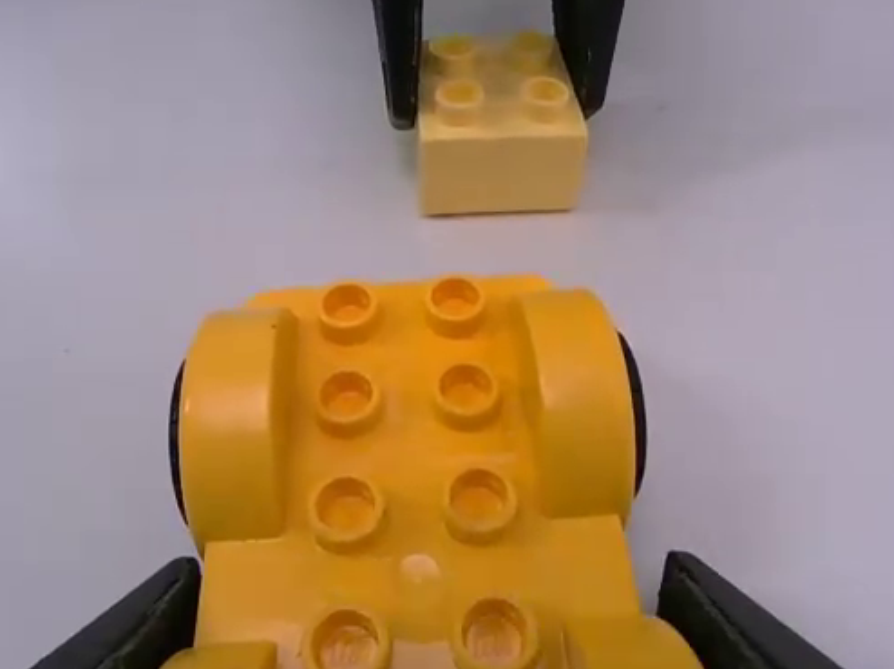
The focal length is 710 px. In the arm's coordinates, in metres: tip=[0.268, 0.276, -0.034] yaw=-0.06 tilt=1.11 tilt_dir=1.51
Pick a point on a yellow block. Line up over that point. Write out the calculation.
Yellow block: pixel (502, 169)
Going straight down, the gripper lands at: (436, 597)
Offset right in the picture ≈ 0.013 m
Offset up in the picture ≈ 0.081 m
Picture right, in the arm's axes = (cos(yaw), sin(yaw)) = (cos(-0.06), sin(-0.06)) = (0.998, -0.060)
Picture up, in the arm's axes = (-sin(yaw), cos(yaw)) = (0.060, 0.998)
Move = offset right * picture right + offset up * picture up = 0.013 * (0.998, -0.060) + 0.081 * (0.060, 0.998) = (0.018, 0.080) m
Target = tip + move = (0.268, 0.276) + (0.018, 0.080) = (0.286, 0.356) m
Length of the move = sqrt(0.018^2 + 0.080^2) = 0.082 m
Already lined up (within 0.02 m)? 0.082 >= 0.02, so no
